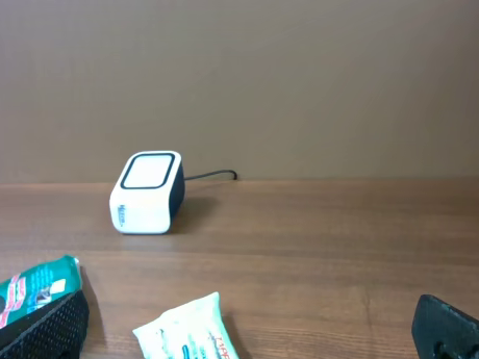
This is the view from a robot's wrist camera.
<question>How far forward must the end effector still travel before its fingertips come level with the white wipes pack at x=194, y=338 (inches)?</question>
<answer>5.0 inches</answer>
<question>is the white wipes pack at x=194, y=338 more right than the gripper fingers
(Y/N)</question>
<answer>N</answer>
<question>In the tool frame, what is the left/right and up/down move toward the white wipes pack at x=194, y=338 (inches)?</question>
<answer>left: 1.9 inches; down: 6.2 inches</answer>
